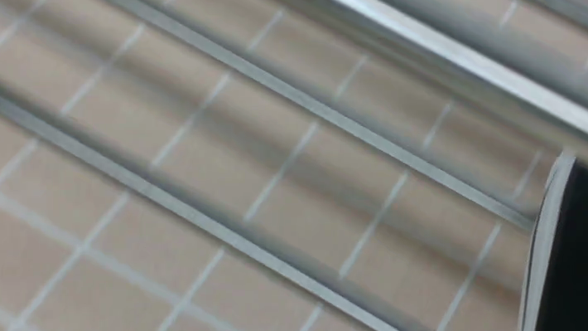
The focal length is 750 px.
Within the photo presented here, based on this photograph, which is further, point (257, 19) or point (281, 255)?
point (257, 19)

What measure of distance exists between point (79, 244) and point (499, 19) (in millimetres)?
233

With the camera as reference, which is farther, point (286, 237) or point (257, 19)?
point (257, 19)

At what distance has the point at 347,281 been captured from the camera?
316mm

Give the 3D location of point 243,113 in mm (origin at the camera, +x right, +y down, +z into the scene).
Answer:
(-23, -24, 356)

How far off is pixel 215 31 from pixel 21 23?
0.09 metres

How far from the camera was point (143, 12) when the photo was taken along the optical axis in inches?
15.15

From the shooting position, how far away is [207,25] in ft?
1.25

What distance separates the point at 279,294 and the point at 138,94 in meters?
0.12

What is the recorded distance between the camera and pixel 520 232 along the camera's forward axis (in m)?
0.33

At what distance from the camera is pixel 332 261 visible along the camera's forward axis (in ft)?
1.05

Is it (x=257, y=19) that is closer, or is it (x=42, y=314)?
(x=42, y=314)

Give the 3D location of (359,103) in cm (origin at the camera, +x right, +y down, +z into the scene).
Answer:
(3.1, -3.0, 36.0)

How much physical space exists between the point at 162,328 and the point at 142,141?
89 millimetres

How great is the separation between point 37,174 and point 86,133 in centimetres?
2.8

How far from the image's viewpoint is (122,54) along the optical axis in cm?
37.1

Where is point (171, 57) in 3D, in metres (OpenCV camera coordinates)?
(-0.058, -0.051, 0.372)

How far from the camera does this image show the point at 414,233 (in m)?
0.33

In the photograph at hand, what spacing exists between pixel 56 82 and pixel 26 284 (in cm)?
9.9

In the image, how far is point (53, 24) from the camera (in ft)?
1.25

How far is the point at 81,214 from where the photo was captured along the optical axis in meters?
0.33
